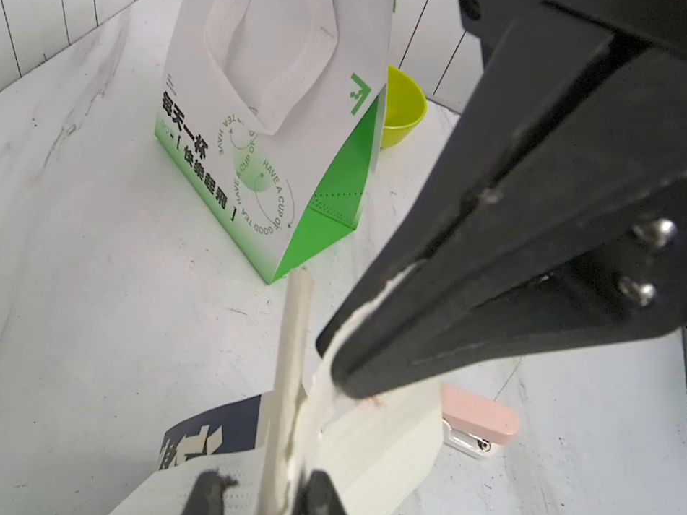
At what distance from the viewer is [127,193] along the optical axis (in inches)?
16.45

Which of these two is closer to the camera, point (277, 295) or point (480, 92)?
point (480, 92)

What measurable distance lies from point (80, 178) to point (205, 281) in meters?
0.153

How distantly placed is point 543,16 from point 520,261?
0.049 meters

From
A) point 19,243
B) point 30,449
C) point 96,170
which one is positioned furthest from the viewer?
point 96,170

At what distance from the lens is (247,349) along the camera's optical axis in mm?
380

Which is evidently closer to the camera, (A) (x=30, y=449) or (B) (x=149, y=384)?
(A) (x=30, y=449)

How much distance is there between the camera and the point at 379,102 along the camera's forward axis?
0.325 m

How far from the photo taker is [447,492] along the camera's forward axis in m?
0.378

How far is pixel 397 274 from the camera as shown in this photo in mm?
105

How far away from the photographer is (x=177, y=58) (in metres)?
0.394

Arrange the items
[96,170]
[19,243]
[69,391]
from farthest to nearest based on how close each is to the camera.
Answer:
[96,170] → [19,243] → [69,391]

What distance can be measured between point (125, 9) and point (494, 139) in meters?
0.617

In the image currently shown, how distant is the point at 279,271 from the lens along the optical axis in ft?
1.347

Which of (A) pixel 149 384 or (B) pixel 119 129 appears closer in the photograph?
(A) pixel 149 384

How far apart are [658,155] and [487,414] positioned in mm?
325

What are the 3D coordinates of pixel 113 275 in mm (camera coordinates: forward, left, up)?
(373, 188, -14)

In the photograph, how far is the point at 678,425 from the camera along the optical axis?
47.9cm

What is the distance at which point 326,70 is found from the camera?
12.52 inches

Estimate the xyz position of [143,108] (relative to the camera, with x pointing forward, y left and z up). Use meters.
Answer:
(0.481, 0.213, 0.149)

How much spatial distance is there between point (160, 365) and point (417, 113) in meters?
0.367

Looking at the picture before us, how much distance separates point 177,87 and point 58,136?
0.134 m

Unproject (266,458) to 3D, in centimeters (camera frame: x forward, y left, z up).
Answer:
(9.7, 1.6, -3.6)
